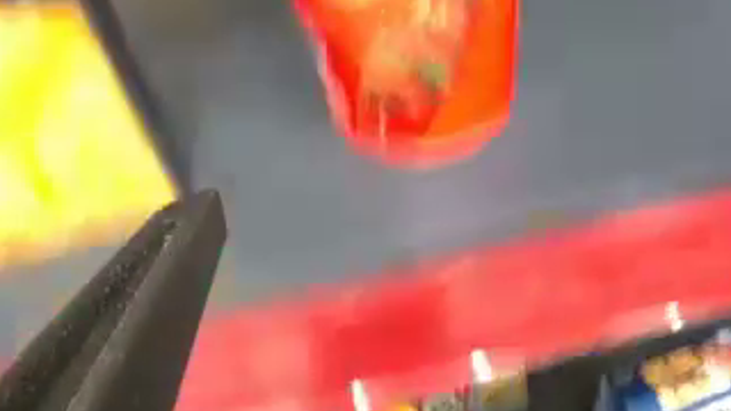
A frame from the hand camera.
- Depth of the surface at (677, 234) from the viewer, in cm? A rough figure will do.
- Approx. 23 cm
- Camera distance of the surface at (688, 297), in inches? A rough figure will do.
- Approx. 9 in
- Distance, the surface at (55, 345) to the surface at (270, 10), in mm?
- Approx. 254 mm
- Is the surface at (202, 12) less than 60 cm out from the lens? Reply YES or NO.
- YES
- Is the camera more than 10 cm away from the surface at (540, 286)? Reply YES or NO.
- YES
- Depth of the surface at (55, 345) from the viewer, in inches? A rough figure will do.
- Approx. 4 in
